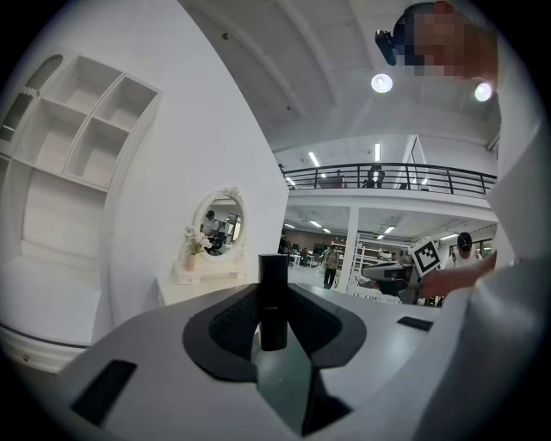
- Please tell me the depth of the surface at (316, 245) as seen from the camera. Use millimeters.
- It's 5649 millimeters away.
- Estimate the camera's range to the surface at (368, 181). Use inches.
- It's 125.9 inches away.
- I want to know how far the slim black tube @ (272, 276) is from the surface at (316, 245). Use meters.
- They're about 5.974 meters apart.
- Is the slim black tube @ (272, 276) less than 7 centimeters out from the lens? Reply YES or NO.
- NO.
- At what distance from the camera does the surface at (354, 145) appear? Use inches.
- The depth is 154.1 inches.
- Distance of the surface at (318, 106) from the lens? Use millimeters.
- 3188 millimeters from the camera.
